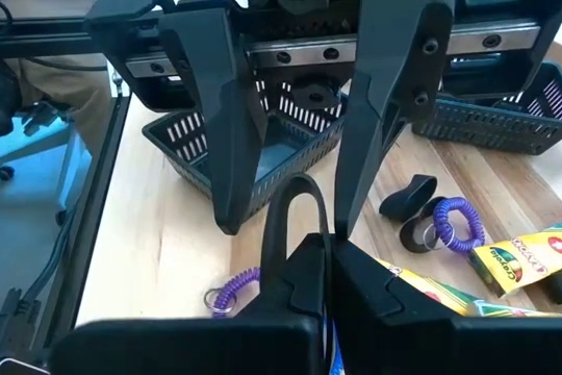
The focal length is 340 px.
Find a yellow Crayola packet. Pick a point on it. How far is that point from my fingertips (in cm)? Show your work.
Where the fingertips would meet: at (331, 244), depth ≈ 10.9 cm
Yellow Crayola packet: at (512, 264), depth ≈ 24.1 cm
Forward = object depth - fingertip depth = 24.1 - 10.9 = 13.2 cm
Right of the fingertips ≈ 14.3 cm
Down from the fingertips ≈ 3.7 cm
Distance = √(forward² + right² + down²) = √(13.2² + 14.3² + 3.7²) = 19.8 cm
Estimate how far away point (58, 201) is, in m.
1.240
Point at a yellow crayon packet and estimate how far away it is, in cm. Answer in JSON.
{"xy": [484, 306], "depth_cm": 21.0}
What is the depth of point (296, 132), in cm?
35.5
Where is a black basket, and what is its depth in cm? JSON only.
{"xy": [524, 123], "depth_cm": 30.4}
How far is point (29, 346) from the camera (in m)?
0.192
